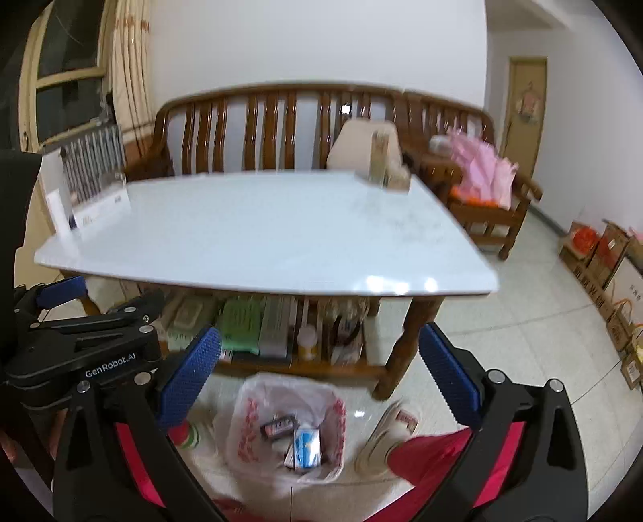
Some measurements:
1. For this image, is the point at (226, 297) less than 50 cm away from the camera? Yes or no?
no
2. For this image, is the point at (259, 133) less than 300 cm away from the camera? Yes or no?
yes
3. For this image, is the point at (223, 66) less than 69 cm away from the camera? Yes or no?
no
